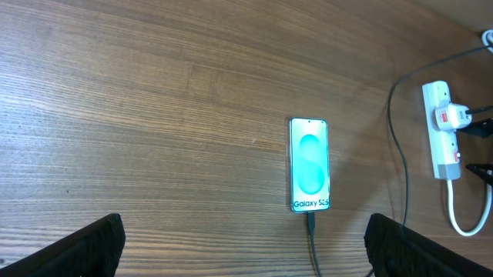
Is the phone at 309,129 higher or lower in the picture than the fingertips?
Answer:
Higher
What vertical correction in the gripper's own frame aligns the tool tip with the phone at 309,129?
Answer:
Down 9 cm
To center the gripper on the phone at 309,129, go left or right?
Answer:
Right
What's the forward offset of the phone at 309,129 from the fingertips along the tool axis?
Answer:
29 cm
